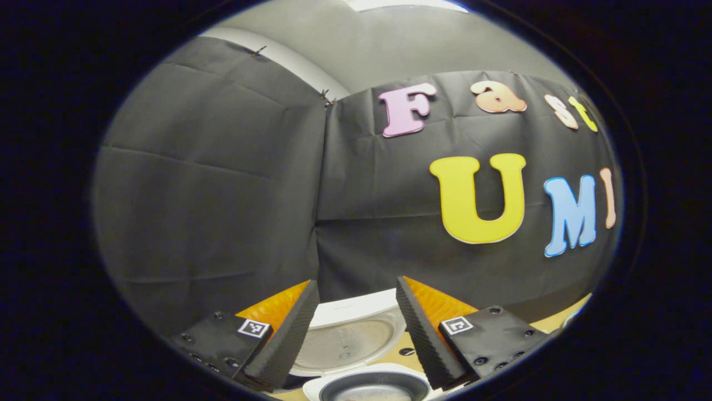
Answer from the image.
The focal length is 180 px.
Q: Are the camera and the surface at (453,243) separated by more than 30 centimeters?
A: yes
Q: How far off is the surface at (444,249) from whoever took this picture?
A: 51.3 centimeters
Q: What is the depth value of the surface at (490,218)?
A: 45.2 centimeters
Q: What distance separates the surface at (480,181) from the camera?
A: 48.4 centimeters
